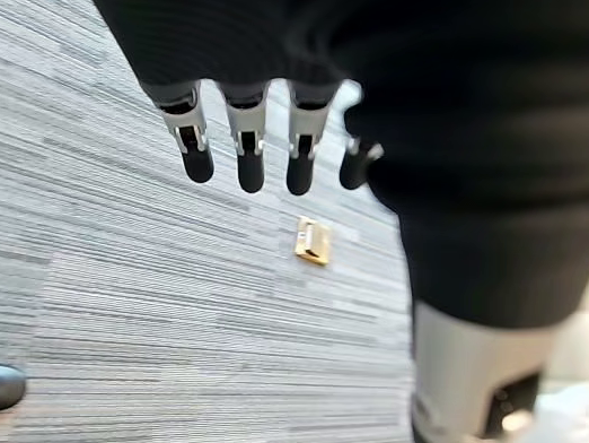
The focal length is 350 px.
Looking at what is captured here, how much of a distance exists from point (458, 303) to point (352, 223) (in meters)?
0.93

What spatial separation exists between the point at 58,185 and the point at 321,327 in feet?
1.96

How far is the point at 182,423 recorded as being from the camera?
2.008ft

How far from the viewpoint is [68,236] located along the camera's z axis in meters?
0.57

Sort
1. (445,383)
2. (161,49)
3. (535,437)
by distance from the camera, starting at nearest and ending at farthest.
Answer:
1. (445,383)
2. (161,49)
3. (535,437)

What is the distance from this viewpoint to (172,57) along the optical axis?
0.08m

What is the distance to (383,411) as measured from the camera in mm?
904

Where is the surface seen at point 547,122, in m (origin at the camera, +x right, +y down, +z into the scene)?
(0.031, -0.012, 0.043)

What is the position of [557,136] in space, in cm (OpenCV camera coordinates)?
(3.2, -1.0, 4.3)

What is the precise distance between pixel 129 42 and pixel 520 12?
73 millimetres

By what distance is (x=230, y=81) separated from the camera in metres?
0.09

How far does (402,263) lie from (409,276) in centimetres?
106.2

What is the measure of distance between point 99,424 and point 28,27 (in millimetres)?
646

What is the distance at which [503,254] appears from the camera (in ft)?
0.15

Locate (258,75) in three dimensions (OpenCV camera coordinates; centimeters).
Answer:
(-0.8, -3.5, 8.7)

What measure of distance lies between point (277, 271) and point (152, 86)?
714 mm

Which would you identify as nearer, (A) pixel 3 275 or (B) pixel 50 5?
(A) pixel 3 275

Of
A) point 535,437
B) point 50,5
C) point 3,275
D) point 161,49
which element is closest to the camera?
point 161,49

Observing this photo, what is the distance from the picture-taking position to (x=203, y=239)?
70.9 cm

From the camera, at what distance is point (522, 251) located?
0.05 meters

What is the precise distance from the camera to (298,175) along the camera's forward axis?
0.17 meters

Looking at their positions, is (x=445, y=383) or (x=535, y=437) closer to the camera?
(x=445, y=383)
